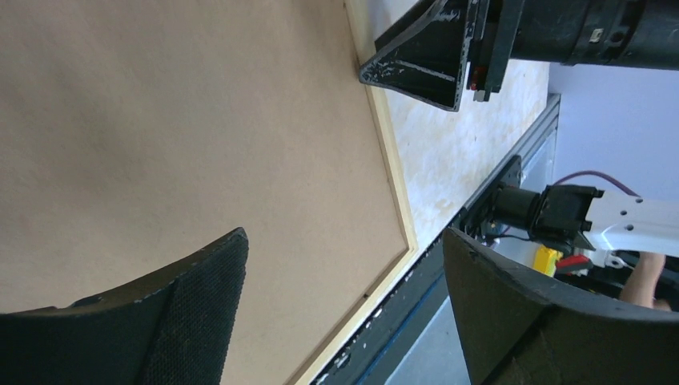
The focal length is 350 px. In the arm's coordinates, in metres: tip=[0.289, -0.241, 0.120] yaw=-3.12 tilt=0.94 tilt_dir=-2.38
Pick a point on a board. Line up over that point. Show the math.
Board: at (187, 130)
Spot straight below the gripper: (223, 186)
Gap right in the image ≈ -0.019 m
Gap up in the image ≈ 0.038 m
Image right, in the arm's axes = (cos(yaw), sin(yaw)) = (cos(-3.12), sin(-3.12)) = (-1.000, -0.022)
Image up, in the arm's axes = (-sin(yaw), cos(yaw)) = (0.022, -1.000)
Move = gap right × image right + gap up × image up = -0.019 × (-1.000, -0.022) + 0.038 × (0.022, -1.000) = (0.020, -0.038) m
New position = tip + move = (0.289, -0.241) + (0.020, -0.038) = (0.309, -0.279) m
Distance to move = √(0.020² + (-0.038)²) = 0.043 m
Already lined up (within 0.02 m)? 0.043 ≥ 0.02, so no
